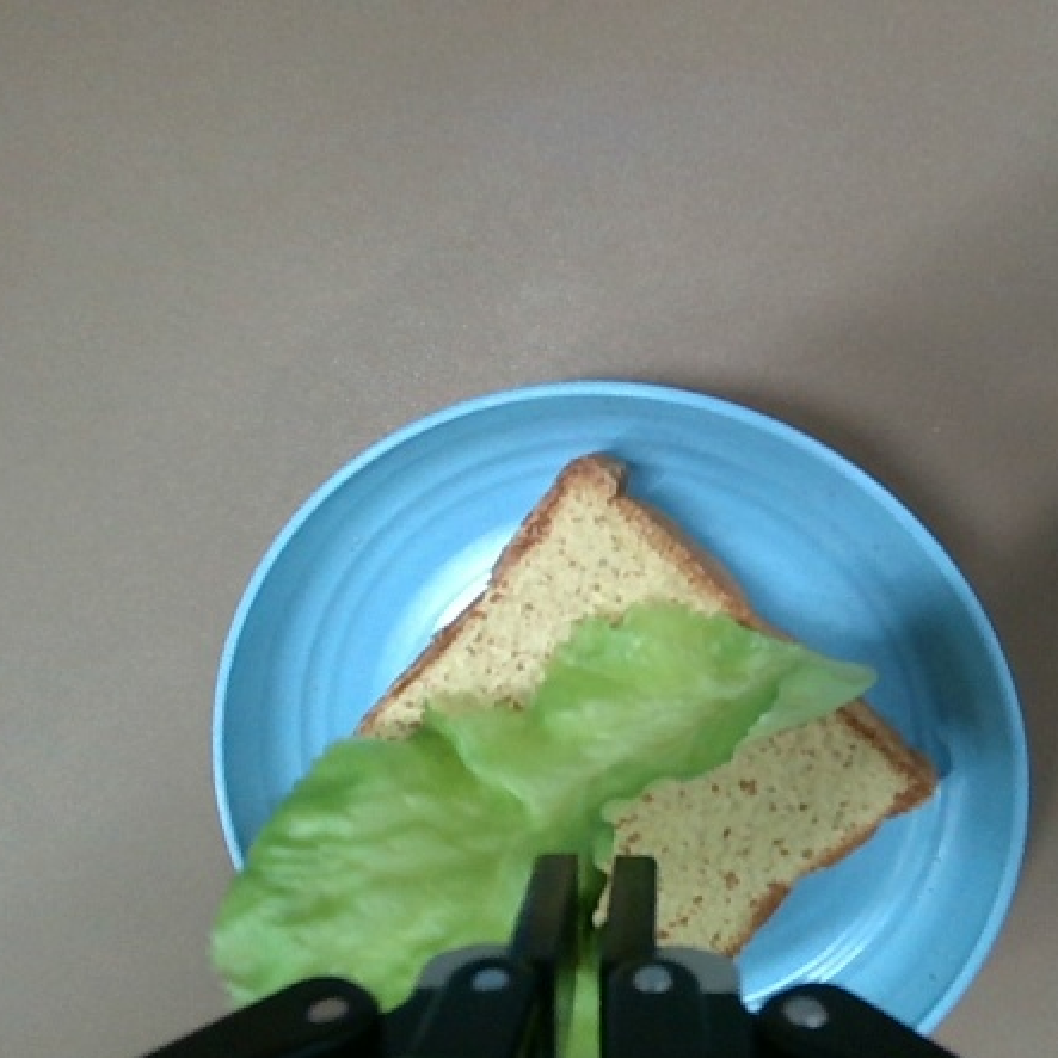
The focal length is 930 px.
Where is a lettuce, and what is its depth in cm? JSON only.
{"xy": [397, 853], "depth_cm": 16.5}
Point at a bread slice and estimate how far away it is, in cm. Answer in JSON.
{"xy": [736, 834], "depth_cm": 22.8}
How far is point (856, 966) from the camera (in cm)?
24.1
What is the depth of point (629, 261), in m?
0.221
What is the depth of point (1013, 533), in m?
0.224
